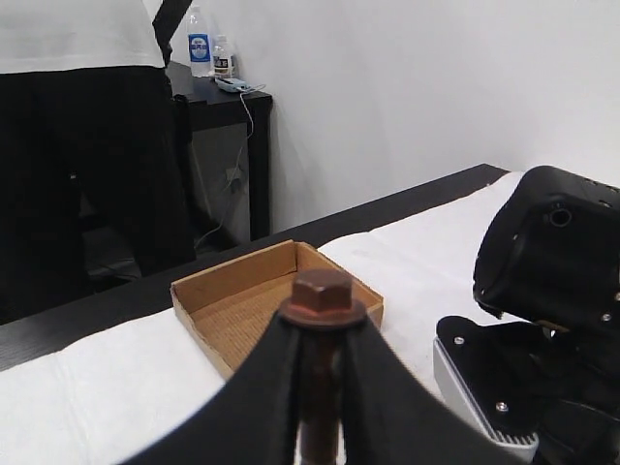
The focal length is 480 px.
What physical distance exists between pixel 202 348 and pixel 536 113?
0.624 m

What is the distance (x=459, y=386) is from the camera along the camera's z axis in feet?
0.742

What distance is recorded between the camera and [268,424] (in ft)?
0.228

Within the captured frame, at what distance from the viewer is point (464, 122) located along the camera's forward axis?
0.888 meters

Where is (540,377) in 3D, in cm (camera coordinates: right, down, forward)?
(11.0, 8.0, 23.2)

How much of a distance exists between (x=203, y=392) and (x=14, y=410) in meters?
0.152

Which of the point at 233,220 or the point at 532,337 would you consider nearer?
the point at 532,337

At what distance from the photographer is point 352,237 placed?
25.41 inches

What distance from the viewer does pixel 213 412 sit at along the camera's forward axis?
7.3 centimetres

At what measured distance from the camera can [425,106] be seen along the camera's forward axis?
953mm

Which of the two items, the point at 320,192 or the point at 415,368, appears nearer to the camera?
the point at 415,368

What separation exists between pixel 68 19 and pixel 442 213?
60.1 centimetres

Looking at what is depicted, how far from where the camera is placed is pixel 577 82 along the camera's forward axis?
69.1 cm

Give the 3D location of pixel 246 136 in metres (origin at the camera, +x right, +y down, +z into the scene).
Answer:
(-0.211, -0.249, 1.576)

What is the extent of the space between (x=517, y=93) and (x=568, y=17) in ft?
0.437

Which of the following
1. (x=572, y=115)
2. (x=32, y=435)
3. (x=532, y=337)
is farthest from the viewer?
(x=572, y=115)

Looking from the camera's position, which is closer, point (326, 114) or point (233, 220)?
point (326, 114)

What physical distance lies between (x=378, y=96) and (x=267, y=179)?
2.271 ft

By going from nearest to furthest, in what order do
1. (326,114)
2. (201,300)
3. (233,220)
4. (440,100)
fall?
(201,300), (440,100), (326,114), (233,220)

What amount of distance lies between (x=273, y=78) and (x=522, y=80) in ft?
2.717

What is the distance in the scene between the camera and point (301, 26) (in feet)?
4.029

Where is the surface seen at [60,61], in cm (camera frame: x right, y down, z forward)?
(-35.5, -21.3, 68.6)

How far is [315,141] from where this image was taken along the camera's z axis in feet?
4.421
